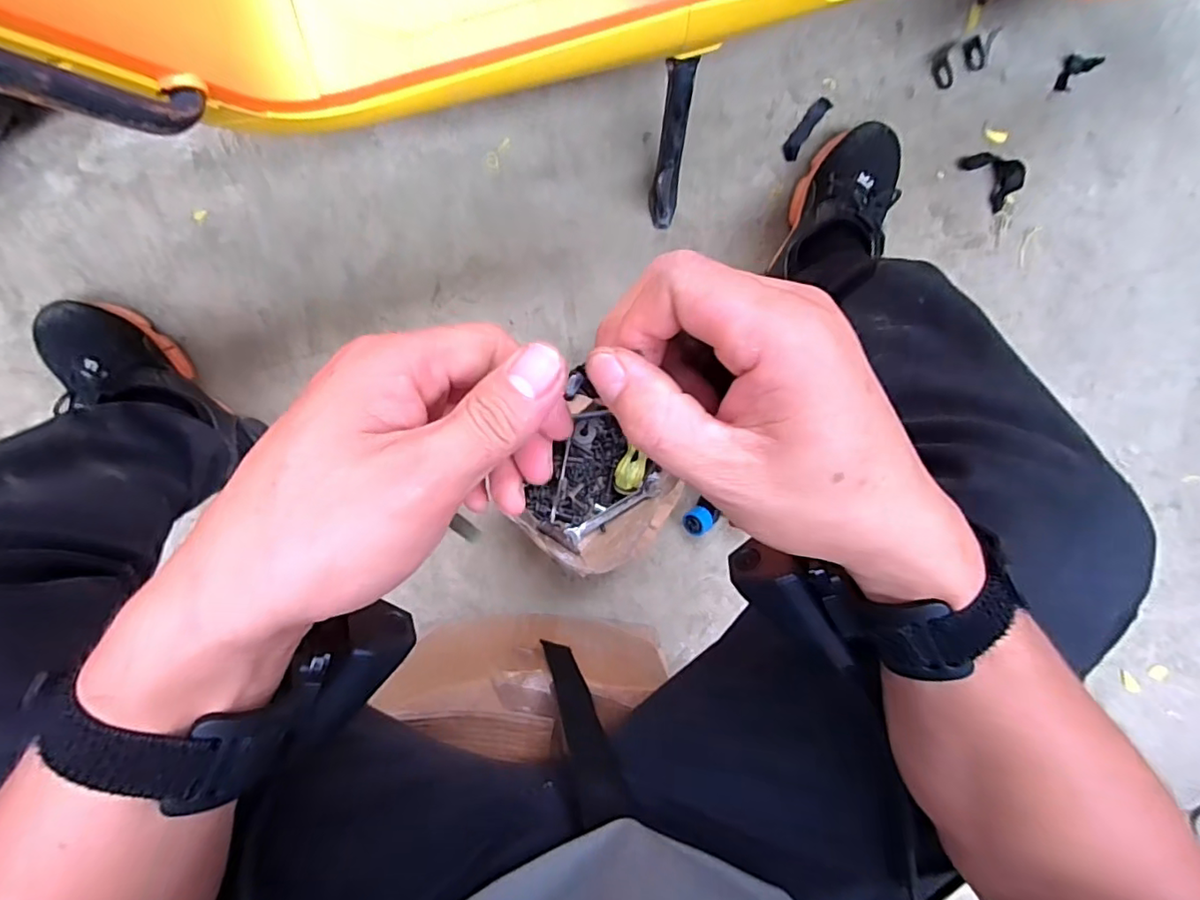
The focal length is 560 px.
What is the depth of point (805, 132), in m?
0.67
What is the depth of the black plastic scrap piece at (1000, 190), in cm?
68.5
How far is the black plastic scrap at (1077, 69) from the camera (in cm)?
69.7
